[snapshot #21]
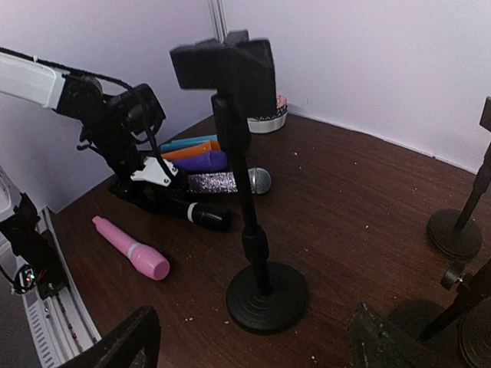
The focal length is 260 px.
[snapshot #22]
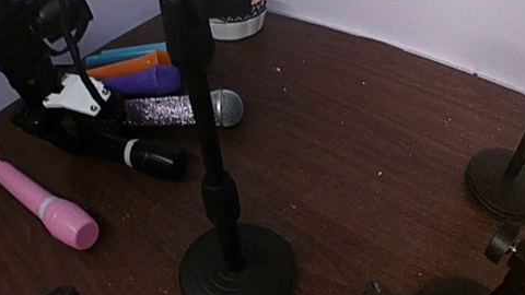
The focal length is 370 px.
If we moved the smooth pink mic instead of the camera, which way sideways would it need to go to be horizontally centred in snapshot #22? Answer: right
